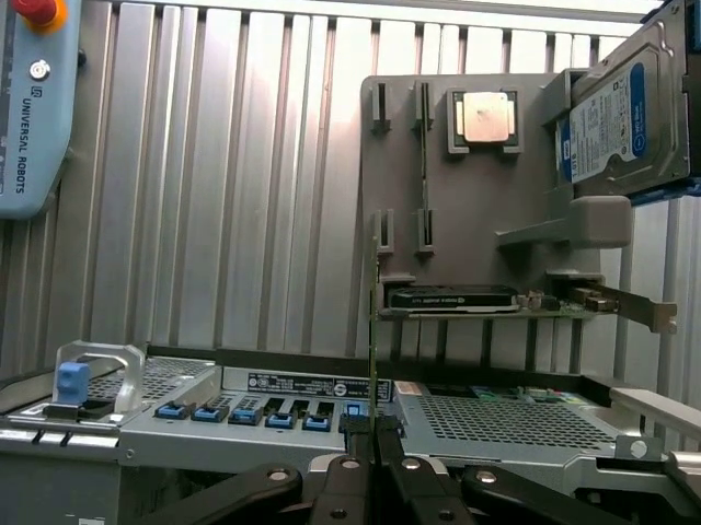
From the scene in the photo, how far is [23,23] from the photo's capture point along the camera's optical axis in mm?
356

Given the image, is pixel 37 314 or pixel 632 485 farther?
pixel 37 314

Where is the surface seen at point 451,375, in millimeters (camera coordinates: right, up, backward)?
(88, -93, -369)

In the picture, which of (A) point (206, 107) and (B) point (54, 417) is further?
(A) point (206, 107)

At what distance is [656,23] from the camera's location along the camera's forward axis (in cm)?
24.9

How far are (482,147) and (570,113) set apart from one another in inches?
2.81

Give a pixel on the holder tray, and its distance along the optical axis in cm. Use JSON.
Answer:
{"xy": [438, 196], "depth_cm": 37.4}

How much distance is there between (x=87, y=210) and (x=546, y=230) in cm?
38.2

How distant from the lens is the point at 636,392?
316 mm

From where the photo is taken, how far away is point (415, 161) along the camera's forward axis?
37.6 centimetres

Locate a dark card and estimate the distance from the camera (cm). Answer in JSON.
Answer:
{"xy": [456, 298], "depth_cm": 30.3}

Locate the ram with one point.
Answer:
(375, 328)

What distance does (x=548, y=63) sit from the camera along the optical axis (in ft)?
1.27

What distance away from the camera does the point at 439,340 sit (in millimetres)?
384

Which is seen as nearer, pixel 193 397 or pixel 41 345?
pixel 193 397

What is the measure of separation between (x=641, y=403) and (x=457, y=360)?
0.14m

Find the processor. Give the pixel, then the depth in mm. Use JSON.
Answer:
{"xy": [486, 117], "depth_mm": 363}

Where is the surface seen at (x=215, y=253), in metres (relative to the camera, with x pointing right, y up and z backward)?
(-0.120, 0.013, -0.386)

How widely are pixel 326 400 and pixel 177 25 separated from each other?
362 millimetres

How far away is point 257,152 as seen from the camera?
1.275 feet

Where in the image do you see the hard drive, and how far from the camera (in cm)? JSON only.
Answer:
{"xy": [613, 121], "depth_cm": 28.8}

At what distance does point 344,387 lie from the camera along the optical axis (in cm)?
36.6
